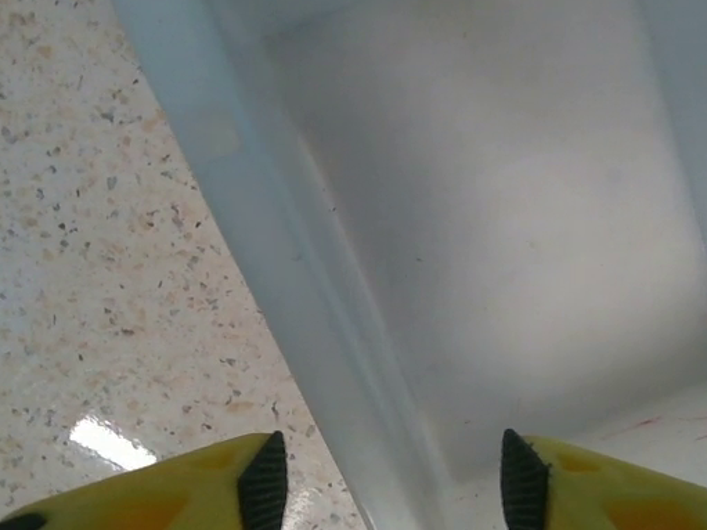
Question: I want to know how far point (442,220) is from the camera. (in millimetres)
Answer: 154 millimetres

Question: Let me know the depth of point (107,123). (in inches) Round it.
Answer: 6 inches

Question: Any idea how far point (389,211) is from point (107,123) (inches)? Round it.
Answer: 3 inches

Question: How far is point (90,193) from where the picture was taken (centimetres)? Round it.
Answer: 15 centimetres

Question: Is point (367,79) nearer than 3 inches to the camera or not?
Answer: no

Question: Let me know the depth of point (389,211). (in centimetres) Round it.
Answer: 15 centimetres

